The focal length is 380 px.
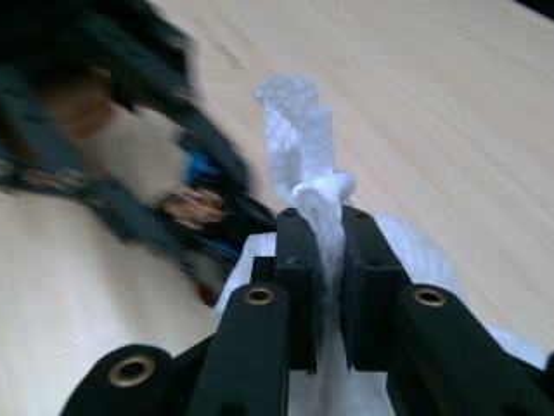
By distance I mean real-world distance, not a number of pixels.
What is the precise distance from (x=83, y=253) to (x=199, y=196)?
94 millimetres

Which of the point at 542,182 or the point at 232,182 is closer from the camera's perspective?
the point at 232,182

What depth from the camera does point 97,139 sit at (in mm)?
245

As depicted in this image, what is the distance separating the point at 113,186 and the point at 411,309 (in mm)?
109

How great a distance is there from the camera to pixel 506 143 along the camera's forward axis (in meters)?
0.260

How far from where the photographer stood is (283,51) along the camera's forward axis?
1.055 ft

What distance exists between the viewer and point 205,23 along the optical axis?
34.7 cm

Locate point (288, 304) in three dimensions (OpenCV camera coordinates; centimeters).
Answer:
(0.2, 1.7, 6.6)

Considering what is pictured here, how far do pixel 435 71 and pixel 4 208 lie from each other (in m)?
0.323

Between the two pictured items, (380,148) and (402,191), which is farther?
(380,148)

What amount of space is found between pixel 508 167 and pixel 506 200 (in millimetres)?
31

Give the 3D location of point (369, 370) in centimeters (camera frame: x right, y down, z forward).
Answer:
(1.9, 3.2, 7.5)

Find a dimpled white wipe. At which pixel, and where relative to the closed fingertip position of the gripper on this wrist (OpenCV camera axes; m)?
(303, 148), offset (-0.004, -0.021, -0.020)

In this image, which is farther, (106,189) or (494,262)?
(494,262)

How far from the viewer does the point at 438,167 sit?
242 millimetres

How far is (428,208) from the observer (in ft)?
0.723

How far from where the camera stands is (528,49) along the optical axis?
344 millimetres

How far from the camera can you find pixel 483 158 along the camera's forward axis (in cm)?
24.9
